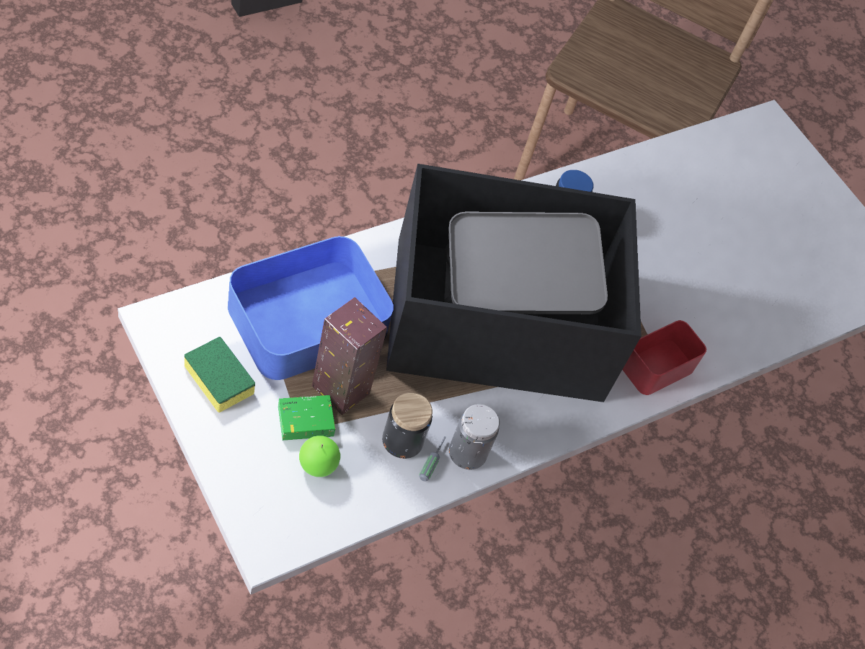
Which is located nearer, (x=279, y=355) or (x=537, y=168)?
(x=279, y=355)

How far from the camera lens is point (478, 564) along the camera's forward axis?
117.18 inches

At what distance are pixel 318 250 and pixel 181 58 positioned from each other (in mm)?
1661

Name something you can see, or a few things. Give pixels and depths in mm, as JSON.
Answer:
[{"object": "sponge", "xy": [219, 374], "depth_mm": 2129}]

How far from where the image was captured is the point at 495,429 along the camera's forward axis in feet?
6.78

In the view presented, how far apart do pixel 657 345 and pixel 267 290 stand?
0.73m

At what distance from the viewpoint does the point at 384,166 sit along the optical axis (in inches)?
142.43

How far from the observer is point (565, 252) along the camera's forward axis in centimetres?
221.4

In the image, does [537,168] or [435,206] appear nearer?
[435,206]

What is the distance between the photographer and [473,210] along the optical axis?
2308 millimetres

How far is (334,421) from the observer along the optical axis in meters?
2.13

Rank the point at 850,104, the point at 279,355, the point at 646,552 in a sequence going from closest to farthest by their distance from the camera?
1. the point at 279,355
2. the point at 646,552
3. the point at 850,104

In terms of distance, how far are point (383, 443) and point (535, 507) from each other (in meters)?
1.04

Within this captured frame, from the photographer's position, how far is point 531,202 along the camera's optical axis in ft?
7.49

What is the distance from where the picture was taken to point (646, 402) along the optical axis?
2.30 metres

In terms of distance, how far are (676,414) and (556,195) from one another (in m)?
1.23

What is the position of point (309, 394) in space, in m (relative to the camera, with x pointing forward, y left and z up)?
(2.179, 0.213, -0.122)

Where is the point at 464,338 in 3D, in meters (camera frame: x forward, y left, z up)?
(2.135, -0.055, -0.024)
